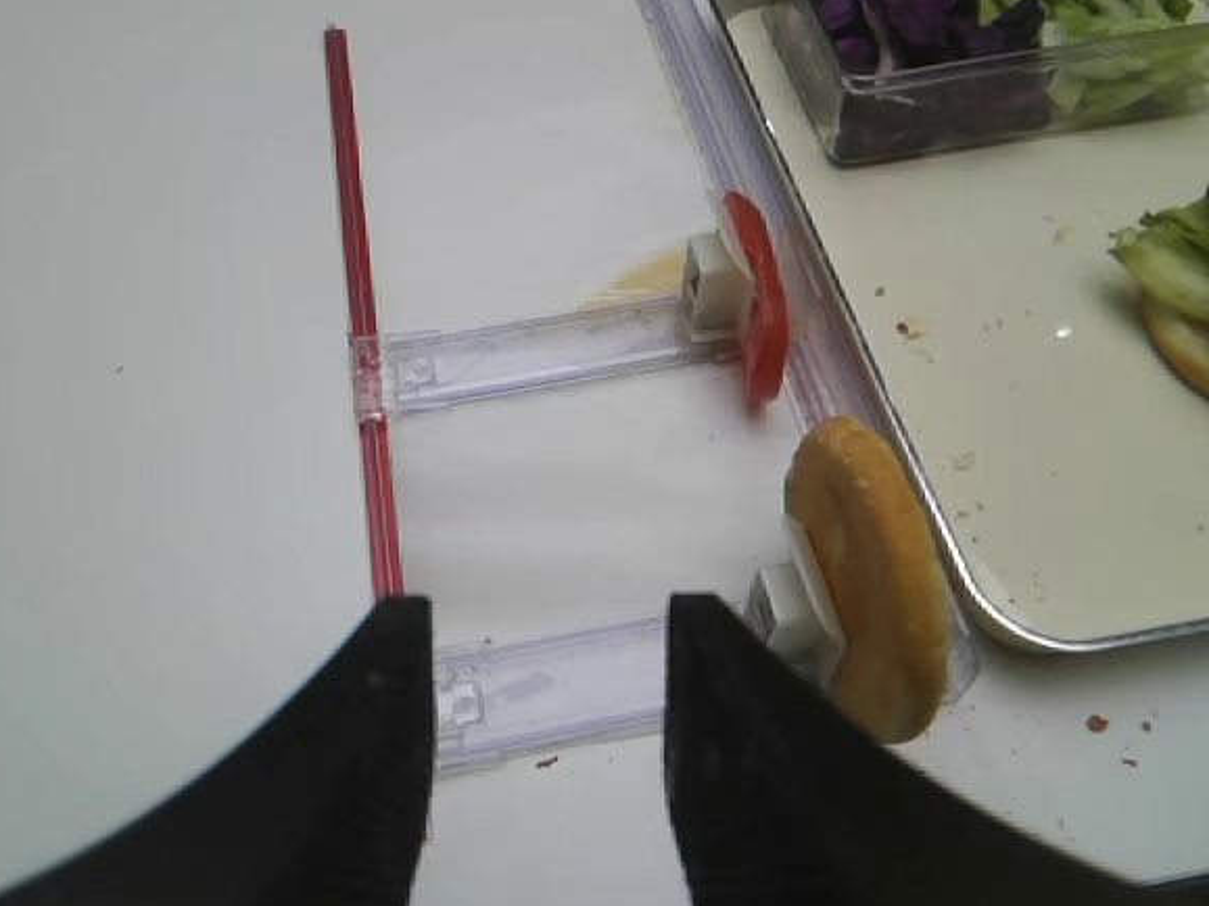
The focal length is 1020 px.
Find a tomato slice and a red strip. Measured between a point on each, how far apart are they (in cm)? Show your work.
Tomato slice: pixel (765, 328), depth: about 35.2 cm
Red strip: pixel (376, 454), depth: about 38.7 cm
Offset in the image plane: about 14.6 cm
Depth offset = 38.7 - 35.2 = 3.5 cm
Distance = sqrt(offset in the image plane^2 + depth offset^2) = sqrt(14.6^2 + 3.5^2) = 15.0 cm
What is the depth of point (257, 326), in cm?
42.5
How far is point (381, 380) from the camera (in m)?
0.406
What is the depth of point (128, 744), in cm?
33.3
